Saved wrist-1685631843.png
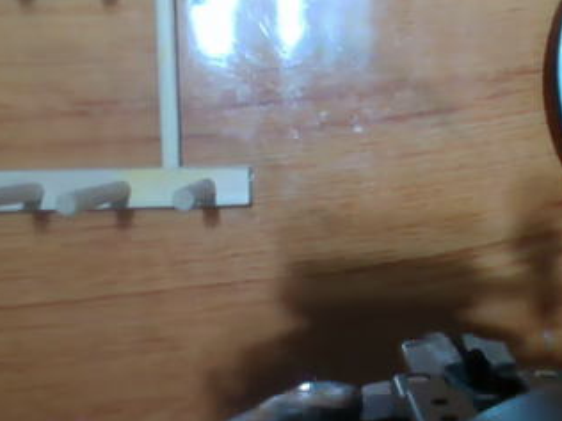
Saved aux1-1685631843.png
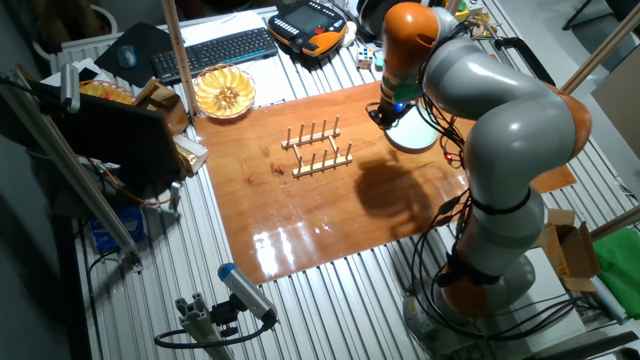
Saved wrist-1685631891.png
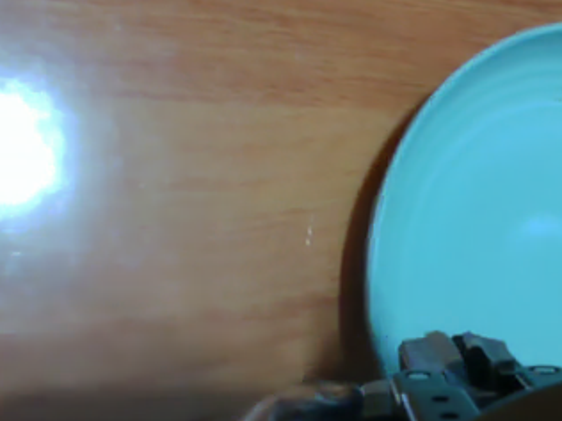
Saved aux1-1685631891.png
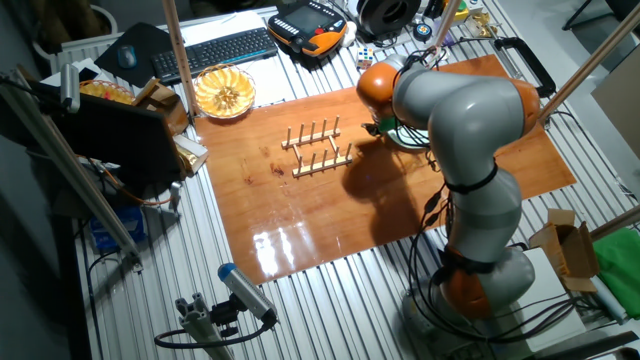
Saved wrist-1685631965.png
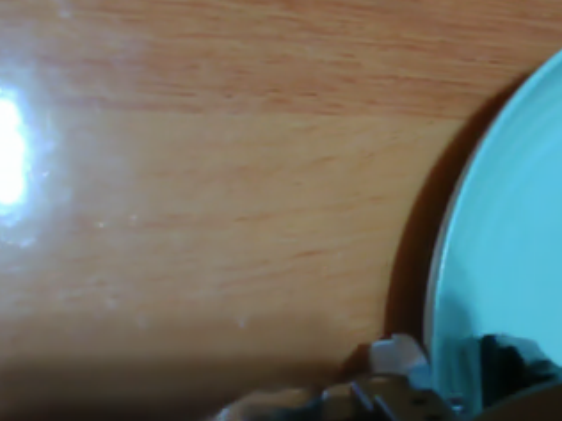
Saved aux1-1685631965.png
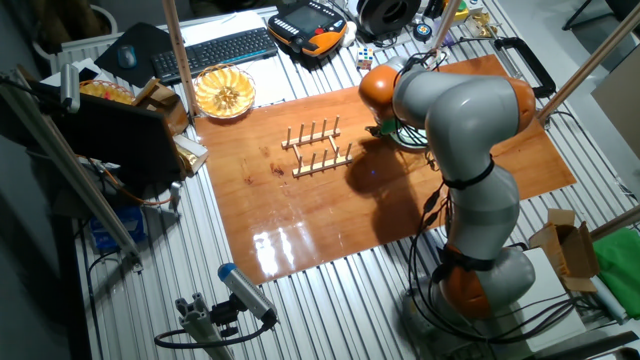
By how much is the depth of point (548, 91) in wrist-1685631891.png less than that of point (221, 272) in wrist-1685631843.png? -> 115 mm.
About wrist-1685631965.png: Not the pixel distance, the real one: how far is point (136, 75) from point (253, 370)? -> 81 mm.
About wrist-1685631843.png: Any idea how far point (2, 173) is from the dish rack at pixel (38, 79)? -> 51 mm.
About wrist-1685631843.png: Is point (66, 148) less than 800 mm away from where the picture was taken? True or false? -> True.
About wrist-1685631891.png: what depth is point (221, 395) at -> 272 mm.
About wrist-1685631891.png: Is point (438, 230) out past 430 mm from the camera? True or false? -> False.
